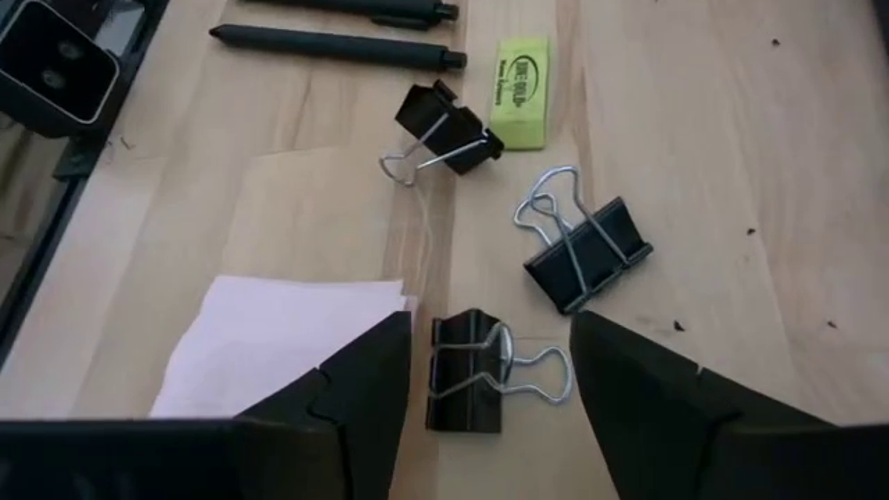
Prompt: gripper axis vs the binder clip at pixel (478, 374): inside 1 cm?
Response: nope

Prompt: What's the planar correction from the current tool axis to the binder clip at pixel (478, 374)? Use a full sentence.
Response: Aligning the claw with the binder clip at pixel (478, 374) in the gripper frame takes 2 mm left and 23 mm down.

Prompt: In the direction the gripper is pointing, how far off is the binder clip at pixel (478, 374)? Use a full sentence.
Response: Ignoring sideways offset, the binder clip at pixel (478, 374) is ahead of the fingertips along the gripper's axis by 14 mm.

